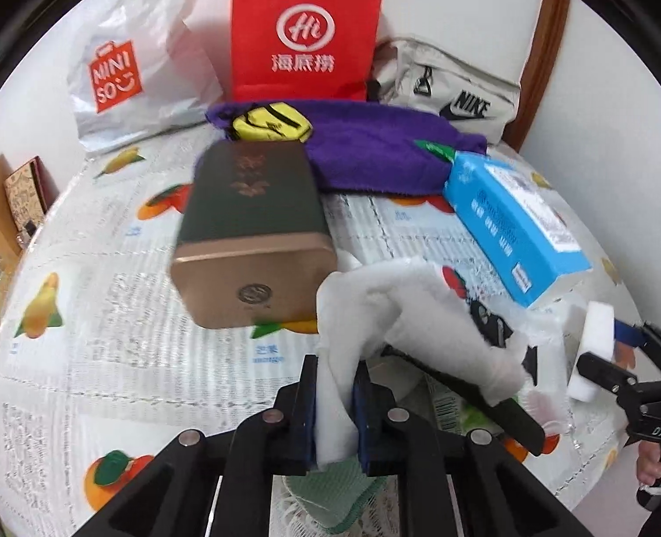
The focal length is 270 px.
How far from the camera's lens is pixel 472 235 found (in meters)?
0.243

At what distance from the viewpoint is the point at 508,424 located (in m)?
0.103

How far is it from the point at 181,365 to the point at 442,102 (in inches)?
21.16

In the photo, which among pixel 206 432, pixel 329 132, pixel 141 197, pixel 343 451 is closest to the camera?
pixel 343 451

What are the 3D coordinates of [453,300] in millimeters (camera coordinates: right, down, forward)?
(61, 15, 123)

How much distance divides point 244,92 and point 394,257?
14.92 inches

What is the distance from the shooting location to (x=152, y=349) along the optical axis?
0.134 metres

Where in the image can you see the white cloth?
[408, 324]

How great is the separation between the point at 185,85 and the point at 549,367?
1.746 ft

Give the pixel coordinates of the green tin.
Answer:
(254, 236)

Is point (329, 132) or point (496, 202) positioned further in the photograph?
point (329, 132)

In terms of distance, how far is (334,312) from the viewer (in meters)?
0.118

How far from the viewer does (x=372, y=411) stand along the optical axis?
0.075 metres

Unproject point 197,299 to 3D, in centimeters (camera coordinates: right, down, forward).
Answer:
(-6.8, 1.5, 12.6)

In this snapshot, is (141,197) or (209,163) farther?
(141,197)

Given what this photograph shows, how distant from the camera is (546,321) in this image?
0.178 meters

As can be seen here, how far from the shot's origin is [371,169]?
229 mm

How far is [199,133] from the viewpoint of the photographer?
12.79 inches

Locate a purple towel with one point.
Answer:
[382, 152]

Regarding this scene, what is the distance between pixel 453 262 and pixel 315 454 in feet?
0.634
